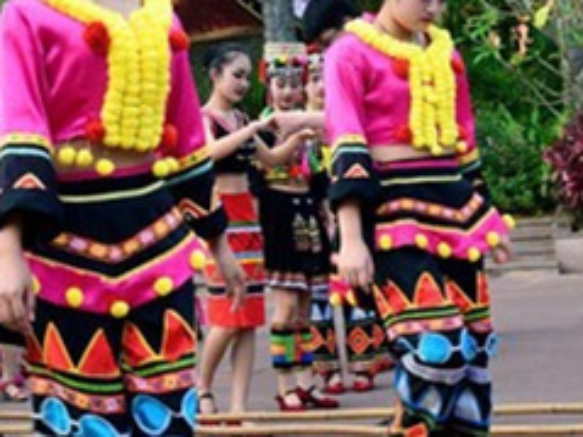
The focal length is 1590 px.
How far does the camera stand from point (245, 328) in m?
7.79

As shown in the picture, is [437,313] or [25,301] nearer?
[25,301]

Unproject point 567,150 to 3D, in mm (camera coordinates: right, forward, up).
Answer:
(3005, 17612, 749)

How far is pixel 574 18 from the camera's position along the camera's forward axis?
20.1m

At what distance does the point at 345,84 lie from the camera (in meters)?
5.44

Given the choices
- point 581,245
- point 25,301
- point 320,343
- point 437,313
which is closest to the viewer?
point 25,301

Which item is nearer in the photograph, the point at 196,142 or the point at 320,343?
the point at 196,142

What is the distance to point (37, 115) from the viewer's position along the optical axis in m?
3.88

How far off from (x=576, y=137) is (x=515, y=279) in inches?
73.7

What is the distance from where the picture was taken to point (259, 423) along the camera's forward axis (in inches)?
289

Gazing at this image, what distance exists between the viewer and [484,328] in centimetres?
538

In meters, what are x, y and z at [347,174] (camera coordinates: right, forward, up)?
(0.18, 5.29, 0.15)

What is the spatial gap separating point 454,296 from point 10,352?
1.63m

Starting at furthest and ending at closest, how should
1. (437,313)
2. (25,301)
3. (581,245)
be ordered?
1. (581,245)
2. (437,313)
3. (25,301)

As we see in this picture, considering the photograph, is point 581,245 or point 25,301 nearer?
point 25,301

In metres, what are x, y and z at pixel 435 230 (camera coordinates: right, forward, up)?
(0.48, 5.35, -0.04)

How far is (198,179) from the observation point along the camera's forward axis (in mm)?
4203

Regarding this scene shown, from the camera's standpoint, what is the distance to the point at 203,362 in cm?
805

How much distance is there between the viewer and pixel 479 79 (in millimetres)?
26648

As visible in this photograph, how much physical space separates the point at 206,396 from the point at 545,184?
1138 cm

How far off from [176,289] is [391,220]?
156 centimetres

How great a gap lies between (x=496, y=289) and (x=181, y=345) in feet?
41.2

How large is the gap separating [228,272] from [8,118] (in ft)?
3.14
